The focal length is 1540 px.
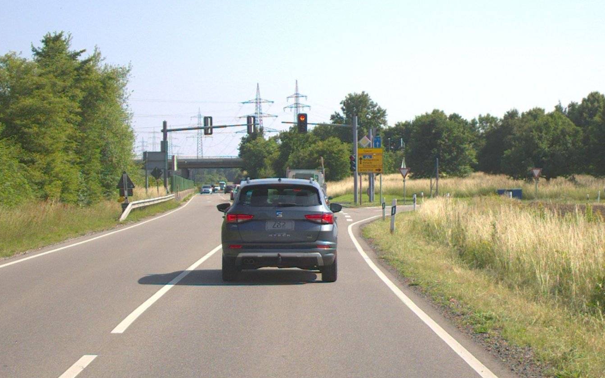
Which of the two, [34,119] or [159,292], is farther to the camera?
[34,119]

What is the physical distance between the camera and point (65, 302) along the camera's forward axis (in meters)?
19.1

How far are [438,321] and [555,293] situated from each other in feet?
15.1

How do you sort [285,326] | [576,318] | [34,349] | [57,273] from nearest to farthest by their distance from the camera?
[34,349] → [285,326] → [576,318] → [57,273]

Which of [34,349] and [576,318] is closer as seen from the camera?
[34,349]

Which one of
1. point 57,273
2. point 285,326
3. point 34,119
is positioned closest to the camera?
point 285,326

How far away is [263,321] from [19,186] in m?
29.0

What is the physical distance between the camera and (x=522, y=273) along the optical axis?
26244 mm

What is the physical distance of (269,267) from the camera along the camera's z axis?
23327mm

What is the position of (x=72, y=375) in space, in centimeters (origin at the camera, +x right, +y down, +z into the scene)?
(-180, 145, 1204)

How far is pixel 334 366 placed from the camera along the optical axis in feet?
42.6

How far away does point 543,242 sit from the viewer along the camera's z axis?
25219 millimetres

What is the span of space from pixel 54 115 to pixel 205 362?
48.3m

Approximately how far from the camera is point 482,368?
1272 centimetres

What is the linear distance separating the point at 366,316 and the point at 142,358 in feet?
15.6

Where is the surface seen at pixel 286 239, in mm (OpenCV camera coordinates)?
(-233, 743, 22763)

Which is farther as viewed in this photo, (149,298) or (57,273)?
(57,273)

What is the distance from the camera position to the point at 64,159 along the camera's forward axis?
199 feet

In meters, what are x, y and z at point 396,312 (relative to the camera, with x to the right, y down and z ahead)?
(1.11, 1.45, 18.23)

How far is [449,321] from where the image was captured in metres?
16.9

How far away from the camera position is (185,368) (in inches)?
495

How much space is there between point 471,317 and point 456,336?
2357 millimetres

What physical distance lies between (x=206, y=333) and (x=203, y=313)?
2.31 meters
